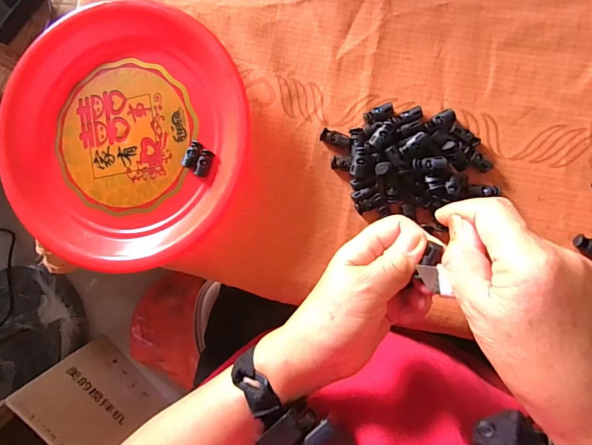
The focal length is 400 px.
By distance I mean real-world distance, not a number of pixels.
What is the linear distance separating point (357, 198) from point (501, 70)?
0.174 m

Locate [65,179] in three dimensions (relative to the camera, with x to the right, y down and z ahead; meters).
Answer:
(-0.244, -0.046, 0.388)

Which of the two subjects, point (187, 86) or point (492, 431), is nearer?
point (492, 431)

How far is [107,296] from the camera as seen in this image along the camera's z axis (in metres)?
1.256

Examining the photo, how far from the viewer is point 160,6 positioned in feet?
1.136

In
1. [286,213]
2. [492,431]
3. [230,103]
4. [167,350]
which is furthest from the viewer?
[167,350]

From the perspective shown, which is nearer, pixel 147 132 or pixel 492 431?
pixel 492 431

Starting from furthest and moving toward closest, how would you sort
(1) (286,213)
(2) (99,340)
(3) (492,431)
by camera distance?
(2) (99,340)
(1) (286,213)
(3) (492,431)

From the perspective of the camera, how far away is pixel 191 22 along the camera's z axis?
13.68 inches

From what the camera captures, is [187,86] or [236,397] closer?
[236,397]

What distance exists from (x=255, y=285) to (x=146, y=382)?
2.209 feet

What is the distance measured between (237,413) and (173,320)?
613 mm

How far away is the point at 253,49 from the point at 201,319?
0.361 metres

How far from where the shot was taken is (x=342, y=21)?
38.1 cm

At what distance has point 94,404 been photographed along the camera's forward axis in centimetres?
77.0

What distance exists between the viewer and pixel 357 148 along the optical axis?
375 mm

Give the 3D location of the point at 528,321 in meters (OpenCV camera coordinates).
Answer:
(0.120, 0.051, 0.233)

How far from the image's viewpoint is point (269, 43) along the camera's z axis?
383 mm

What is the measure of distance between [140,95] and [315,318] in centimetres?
27.6

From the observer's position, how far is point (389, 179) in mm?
382

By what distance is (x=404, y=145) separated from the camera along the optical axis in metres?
0.371

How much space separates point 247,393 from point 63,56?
362mm

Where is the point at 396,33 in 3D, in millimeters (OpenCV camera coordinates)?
(94, -182, 380)
